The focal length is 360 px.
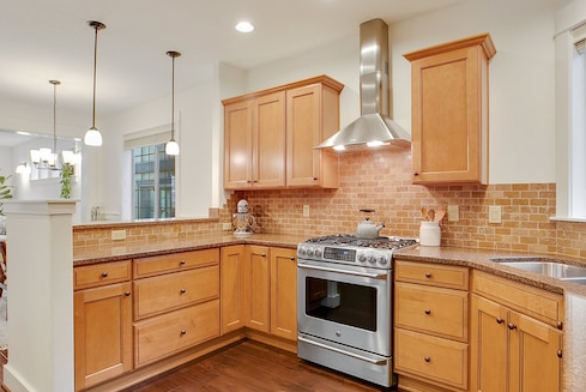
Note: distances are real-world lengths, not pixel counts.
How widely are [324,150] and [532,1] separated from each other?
5.93ft

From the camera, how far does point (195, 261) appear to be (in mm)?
2864

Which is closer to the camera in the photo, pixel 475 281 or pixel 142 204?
pixel 475 281

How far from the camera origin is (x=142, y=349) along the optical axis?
2481 millimetres

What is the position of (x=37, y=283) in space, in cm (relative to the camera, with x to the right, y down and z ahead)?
(-151, 52, 210)

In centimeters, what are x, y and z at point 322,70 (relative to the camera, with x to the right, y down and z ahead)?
(29, -123, 355)

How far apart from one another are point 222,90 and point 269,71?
0.56 metres

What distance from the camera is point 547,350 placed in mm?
1650

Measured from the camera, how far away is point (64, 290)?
2.03 meters

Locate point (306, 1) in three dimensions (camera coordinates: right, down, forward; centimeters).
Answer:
(10, -148, 276)

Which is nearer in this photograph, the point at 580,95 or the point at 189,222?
the point at 580,95

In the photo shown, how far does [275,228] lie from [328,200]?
730mm

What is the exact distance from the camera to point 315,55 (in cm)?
361

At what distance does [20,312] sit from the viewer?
2.28m

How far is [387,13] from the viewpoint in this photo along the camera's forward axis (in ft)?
9.72

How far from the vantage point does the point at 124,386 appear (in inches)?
96.0

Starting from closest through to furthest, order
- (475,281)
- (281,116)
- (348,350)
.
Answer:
(475,281) → (348,350) → (281,116)

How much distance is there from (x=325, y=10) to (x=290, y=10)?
0.91 feet

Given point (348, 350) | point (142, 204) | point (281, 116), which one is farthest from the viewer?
point (142, 204)

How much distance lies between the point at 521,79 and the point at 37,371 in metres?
3.67

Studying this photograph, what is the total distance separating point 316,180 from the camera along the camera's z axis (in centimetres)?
326

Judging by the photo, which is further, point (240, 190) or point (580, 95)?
point (240, 190)

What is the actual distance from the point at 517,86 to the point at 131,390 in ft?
11.2
